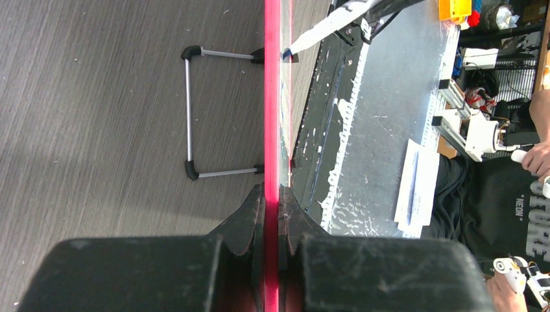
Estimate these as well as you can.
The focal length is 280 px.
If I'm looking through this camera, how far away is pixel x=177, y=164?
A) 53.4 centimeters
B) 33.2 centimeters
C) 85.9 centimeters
B
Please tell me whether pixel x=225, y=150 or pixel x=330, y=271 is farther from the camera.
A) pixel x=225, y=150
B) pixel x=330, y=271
A
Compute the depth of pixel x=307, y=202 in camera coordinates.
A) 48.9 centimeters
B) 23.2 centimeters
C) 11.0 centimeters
A
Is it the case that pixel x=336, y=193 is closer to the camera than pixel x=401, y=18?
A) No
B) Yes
B
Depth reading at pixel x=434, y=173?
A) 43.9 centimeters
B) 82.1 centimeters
B
